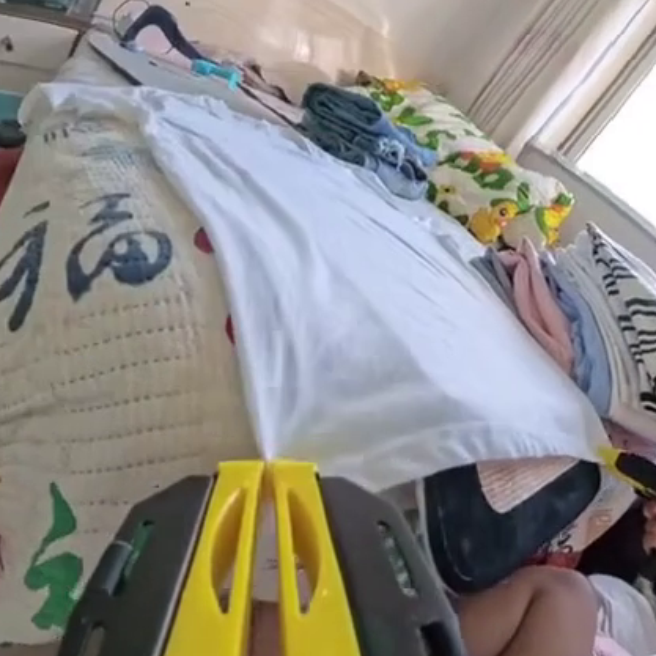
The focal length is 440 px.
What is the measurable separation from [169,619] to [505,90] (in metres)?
2.735

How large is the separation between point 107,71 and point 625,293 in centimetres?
93.8

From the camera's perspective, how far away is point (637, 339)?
582 millimetres

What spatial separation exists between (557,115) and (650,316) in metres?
2.026

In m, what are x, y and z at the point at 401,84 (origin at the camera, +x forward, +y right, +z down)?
(1.872, 0.346, -1.095)

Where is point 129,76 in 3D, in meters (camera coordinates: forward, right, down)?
(0.717, -0.336, -0.486)

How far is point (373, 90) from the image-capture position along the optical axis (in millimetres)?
1787

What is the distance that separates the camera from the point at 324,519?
0.300 ft

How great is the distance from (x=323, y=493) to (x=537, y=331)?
665mm

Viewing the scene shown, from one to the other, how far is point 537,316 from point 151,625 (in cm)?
74.5

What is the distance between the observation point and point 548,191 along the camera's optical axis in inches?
61.62

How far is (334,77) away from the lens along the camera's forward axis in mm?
2284

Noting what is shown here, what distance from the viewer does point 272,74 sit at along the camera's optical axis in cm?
188.7

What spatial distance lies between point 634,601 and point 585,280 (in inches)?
31.32

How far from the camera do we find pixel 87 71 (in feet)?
2.171

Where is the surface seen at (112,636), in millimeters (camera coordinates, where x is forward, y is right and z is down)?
(56, -36, 51)

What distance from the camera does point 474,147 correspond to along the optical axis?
1.667 metres

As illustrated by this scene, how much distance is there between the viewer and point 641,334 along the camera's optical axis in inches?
22.83
